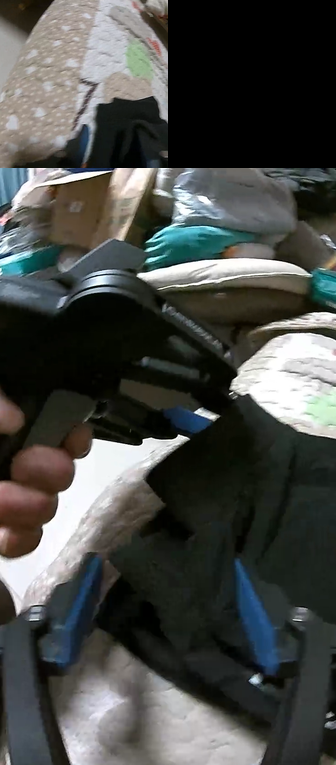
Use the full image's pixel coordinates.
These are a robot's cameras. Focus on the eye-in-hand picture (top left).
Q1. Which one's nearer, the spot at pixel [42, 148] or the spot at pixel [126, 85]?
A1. spot at pixel [42, 148]

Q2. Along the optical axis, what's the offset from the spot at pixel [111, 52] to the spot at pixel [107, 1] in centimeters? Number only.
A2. 3.6

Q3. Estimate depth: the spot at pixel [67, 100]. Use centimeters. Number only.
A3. 14.8

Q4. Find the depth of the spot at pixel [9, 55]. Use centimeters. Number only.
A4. 42.7

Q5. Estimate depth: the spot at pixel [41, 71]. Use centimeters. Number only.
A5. 15.6

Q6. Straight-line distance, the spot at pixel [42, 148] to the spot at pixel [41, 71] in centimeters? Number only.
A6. 8.6

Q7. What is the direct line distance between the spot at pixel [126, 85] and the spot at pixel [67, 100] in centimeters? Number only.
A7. 9.5

